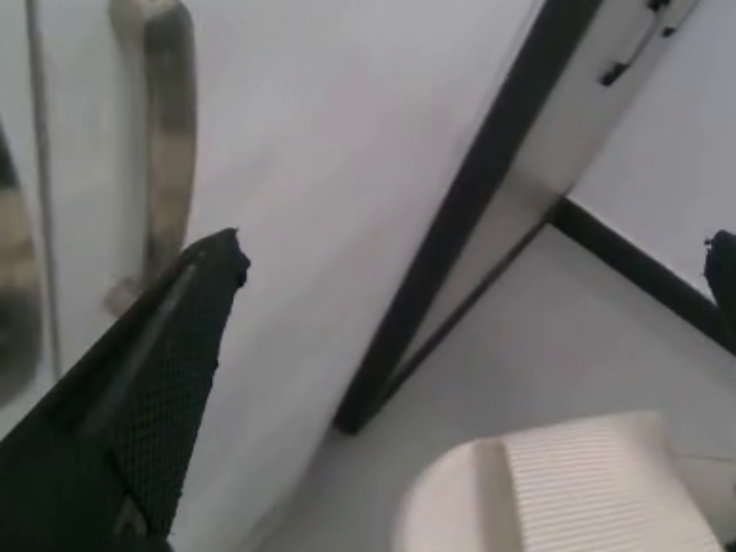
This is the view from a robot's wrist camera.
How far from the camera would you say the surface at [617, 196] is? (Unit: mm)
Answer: I'd estimate 1175 millimetres.
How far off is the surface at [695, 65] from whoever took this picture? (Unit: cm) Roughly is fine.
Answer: About 98 centimetres from the camera.
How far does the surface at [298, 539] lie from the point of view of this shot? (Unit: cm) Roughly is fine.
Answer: Around 75 centimetres.
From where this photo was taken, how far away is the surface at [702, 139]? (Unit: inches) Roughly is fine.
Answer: The surface at [702, 139] sits about 42 inches away.
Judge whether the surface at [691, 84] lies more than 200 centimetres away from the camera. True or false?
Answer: False
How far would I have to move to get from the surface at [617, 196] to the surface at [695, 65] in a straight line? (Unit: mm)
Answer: It's about 283 millimetres.
